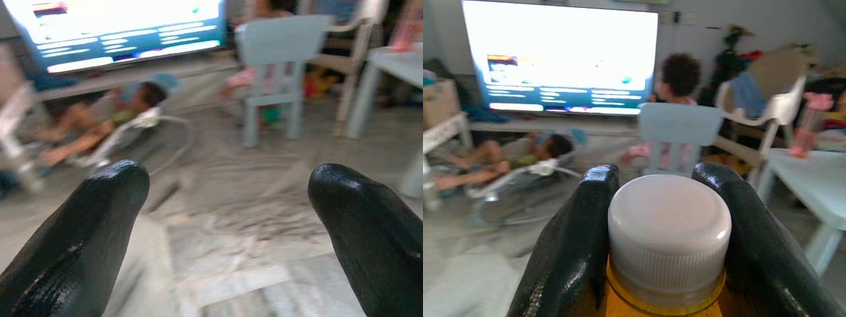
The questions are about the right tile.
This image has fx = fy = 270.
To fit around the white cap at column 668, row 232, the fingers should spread 2.8 cm.
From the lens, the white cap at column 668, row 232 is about 5.9 cm away.
